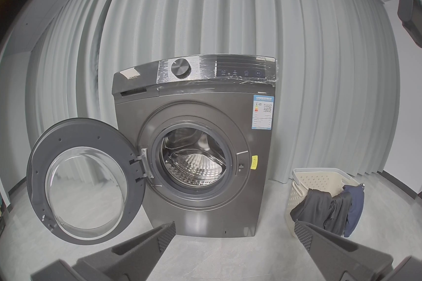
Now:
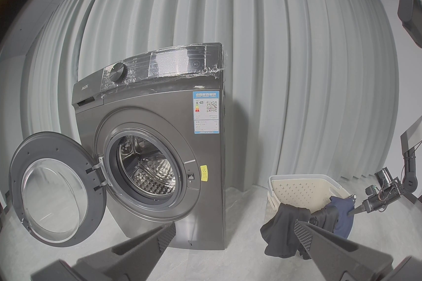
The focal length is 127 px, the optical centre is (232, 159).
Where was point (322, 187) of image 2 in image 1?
[335, 179]
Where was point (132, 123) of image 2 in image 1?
[189, 116]
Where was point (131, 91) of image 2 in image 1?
[193, 87]
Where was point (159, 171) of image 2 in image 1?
[190, 166]
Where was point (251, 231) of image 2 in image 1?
[274, 220]
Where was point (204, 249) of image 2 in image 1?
[235, 237]
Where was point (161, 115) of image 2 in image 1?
[223, 111]
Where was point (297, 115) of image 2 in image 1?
[310, 116]
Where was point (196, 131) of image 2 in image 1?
[253, 127]
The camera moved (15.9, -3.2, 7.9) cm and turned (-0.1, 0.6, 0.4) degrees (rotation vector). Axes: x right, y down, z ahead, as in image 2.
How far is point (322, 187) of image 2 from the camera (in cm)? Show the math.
Match in image 1: (335, 179)
Lens distortion: too large to triangulate
Depth by eye ≈ 62.9 cm
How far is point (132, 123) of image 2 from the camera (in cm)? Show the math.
Match in image 1: (189, 116)
Lens distortion: too large to triangulate
Depth by eye ≈ 31.7 cm
